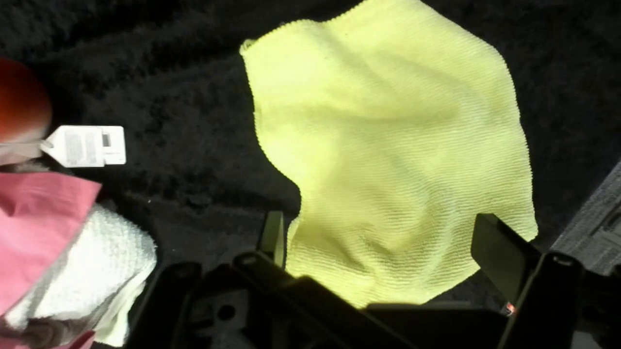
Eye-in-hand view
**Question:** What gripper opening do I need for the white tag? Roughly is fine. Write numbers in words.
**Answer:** three centimetres

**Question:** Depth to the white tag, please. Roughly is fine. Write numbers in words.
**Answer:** twenty-seven centimetres

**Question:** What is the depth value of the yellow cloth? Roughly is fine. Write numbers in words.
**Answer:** twenty-one centimetres

